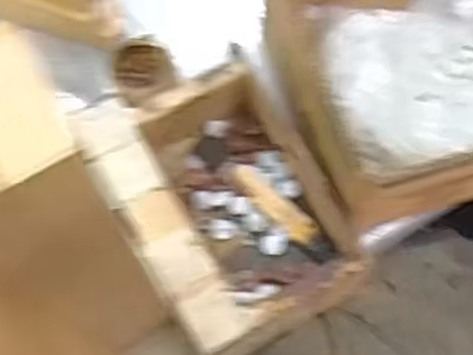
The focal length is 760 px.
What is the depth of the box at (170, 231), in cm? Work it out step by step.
Opposite edges: (122, 101), (256, 346)
Real size ≈ 24.1 cm
Size in the image = √((256 - 122)² + (346 - 101)²) = 279 px
Distance from the camera = focal length × real size / size in the image = 760 × 24.1 / 279 = 65.6 cm
